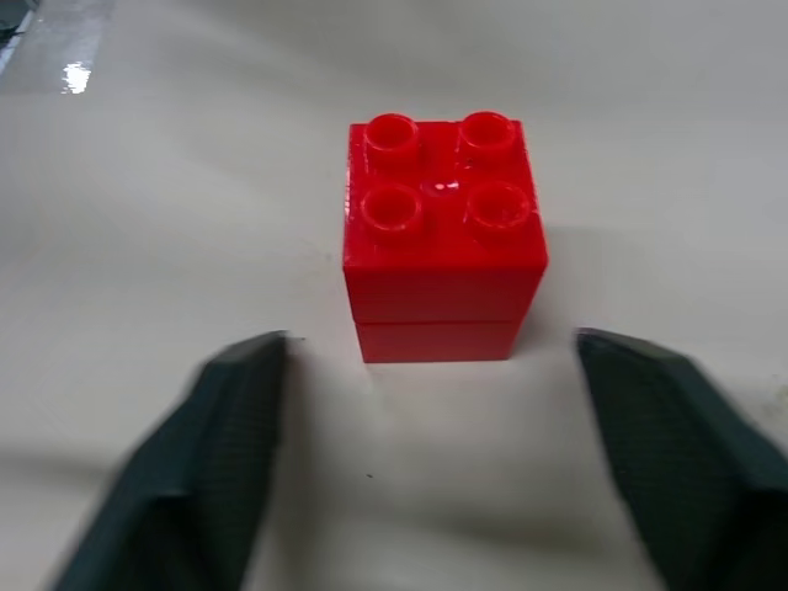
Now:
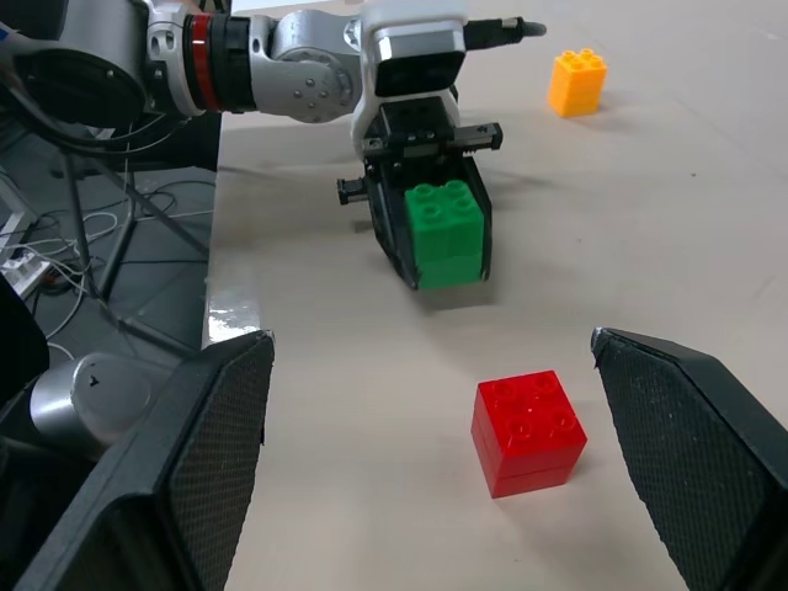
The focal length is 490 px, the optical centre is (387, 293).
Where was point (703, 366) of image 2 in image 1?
on the gripper
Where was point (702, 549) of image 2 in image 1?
on the gripper
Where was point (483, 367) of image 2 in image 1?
hidden
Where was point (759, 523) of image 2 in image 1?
on the gripper
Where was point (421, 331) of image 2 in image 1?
hidden
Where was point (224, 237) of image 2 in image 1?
out of view
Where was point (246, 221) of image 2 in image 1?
out of view
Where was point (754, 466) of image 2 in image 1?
on the gripper
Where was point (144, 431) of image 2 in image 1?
on the gripper
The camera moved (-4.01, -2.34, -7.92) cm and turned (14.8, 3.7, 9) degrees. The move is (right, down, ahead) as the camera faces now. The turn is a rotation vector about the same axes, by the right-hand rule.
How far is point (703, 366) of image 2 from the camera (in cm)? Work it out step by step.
Same point in image 1: it moves with the camera, so can't triangulate
Depth ≈ 7.4 cm
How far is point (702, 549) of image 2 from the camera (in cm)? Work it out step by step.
Same point in image 1: it moves with the camera, so can't triangulate
Depth ≈ 6.8 cm
